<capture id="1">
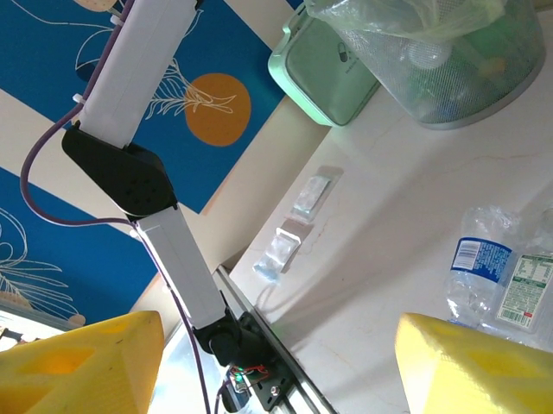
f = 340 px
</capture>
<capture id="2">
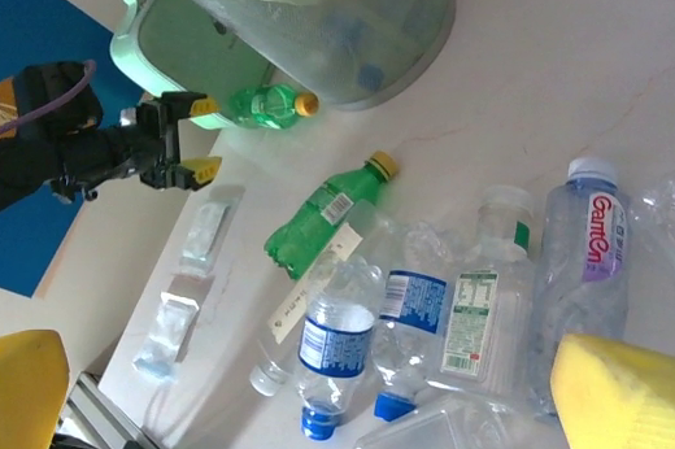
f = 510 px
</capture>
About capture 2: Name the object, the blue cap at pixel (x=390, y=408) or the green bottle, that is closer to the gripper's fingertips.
blue cap
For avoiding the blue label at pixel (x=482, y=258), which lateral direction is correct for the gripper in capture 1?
left
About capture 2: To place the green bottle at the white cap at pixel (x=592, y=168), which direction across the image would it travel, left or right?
right
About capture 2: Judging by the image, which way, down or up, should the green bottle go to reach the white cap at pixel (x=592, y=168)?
up
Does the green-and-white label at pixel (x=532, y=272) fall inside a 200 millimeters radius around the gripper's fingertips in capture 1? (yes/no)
No
